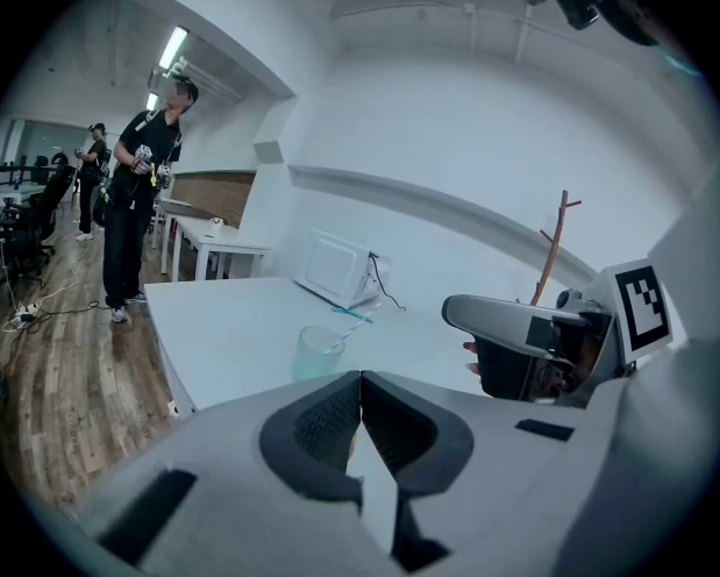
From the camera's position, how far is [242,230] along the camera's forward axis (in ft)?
4.998

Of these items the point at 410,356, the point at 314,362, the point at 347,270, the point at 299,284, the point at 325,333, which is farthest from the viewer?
the point at 299,284

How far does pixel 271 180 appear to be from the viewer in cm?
134.6

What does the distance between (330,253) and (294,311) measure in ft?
0.861

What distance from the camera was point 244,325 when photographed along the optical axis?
14.45 inches

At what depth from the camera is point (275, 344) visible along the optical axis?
0.354m

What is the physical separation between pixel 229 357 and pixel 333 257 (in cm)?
48.2

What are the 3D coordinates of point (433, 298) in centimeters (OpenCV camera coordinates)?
(47.8, 6.5, 109.6)

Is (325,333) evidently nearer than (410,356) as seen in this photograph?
Yes

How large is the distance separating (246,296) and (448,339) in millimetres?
912

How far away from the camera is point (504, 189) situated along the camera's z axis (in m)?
0.770

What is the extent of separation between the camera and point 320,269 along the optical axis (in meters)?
0.685

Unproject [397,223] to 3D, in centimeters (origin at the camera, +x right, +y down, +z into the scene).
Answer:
(25.5, -44.3, 114.8)

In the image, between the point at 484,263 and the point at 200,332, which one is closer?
the point at 200,332

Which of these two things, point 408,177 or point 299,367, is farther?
point 408,177

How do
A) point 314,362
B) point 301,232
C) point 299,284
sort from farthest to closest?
point 301,232, point 299,284, point 314,362

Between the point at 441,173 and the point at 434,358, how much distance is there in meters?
1.017

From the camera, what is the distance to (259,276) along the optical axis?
4.503ft

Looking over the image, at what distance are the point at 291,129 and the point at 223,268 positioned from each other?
156.2 cm

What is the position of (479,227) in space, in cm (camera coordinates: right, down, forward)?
(76.0, -38.7, 95.6)

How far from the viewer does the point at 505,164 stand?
0.747 metres

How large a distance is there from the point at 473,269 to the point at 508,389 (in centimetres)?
107.0

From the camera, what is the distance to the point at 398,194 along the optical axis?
112.6 centimetres
